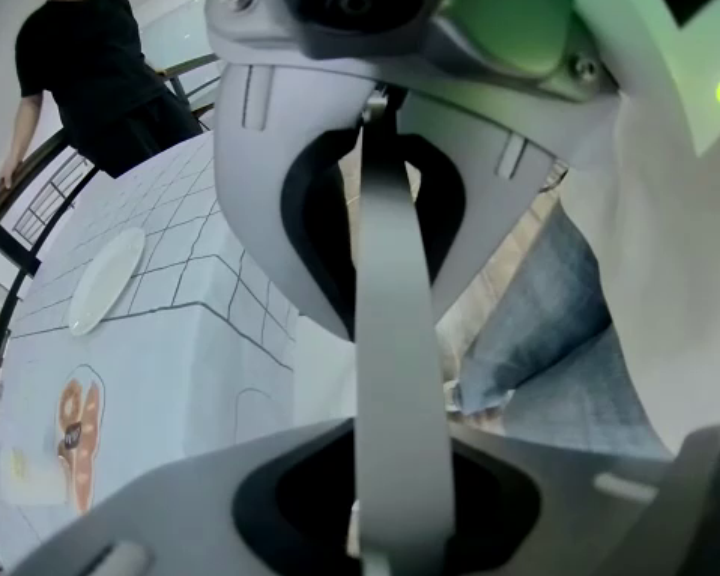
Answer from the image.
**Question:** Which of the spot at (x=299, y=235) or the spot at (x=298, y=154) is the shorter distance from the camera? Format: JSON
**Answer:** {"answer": "spot at (x=298, y=154)"}

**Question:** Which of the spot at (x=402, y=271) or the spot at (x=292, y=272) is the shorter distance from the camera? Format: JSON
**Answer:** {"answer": "spot at (x=402, y=271)"}

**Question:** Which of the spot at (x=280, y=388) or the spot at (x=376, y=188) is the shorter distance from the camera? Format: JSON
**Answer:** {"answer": "spot at (x=376, y=188)"}

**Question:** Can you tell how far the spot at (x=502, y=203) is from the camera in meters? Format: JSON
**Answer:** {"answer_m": 0.073}

